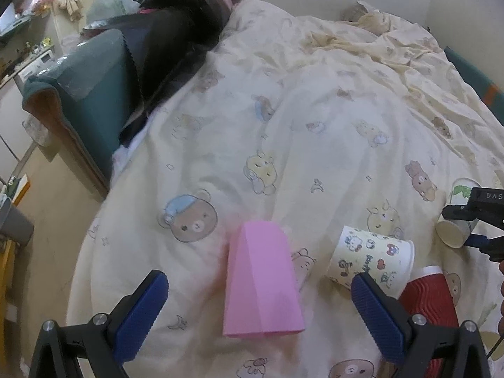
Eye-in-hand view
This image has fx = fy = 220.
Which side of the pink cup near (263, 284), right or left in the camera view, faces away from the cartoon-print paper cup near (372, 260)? left
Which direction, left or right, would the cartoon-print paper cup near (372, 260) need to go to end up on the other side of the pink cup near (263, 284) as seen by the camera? left
